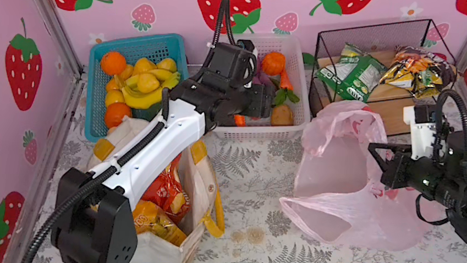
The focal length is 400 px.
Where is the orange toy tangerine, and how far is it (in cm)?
(114, 63), 114.9 cm
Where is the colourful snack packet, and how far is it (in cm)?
(423, 73), 92.4 cm
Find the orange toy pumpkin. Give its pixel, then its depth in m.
(274, 63), 1.170 m
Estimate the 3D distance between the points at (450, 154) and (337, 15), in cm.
65.0
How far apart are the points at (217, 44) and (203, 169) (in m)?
0.260
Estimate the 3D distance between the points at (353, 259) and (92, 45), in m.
0.925
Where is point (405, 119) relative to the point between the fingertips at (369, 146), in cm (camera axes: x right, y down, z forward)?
3.7, -5.5, -7.8
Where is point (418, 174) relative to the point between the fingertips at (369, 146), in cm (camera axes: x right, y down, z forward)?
4.5, 3.5, -11.1
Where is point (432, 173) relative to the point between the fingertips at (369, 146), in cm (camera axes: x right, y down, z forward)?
6.1, 3.0, -12.5
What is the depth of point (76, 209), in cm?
52.4
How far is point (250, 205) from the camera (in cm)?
95.7
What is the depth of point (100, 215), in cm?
46.9
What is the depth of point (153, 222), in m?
0.786
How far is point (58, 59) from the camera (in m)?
1.197
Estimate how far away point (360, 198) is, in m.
0.718
